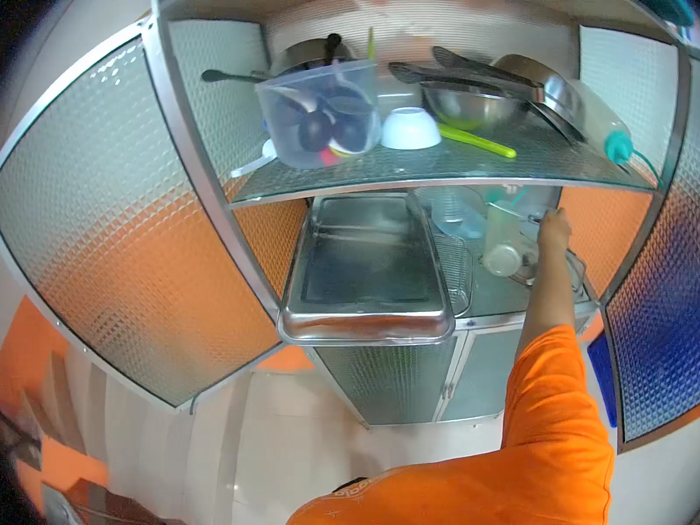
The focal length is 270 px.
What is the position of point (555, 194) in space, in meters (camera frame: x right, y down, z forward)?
(0.565, -0.195, 0.565)

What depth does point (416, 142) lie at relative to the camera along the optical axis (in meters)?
0.345

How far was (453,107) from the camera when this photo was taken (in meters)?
0.339

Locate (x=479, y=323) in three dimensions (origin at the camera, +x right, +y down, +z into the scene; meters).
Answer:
(0.247, 0.117, 0.462)

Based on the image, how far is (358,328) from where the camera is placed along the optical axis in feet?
1.267

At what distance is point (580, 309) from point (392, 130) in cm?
54.8

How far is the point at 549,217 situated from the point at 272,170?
51.8cm

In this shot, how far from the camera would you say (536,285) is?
1.180 feet

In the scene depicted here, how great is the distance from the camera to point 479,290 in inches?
20.24

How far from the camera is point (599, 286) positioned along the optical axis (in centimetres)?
55.2

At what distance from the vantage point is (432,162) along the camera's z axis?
303 millimetres

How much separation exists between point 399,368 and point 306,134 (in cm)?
97.3

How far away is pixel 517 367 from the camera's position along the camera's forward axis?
0.890 ft

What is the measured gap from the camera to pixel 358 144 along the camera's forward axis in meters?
0.328

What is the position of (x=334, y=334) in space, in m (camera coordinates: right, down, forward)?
(-0.023, 0.108, 0.393)
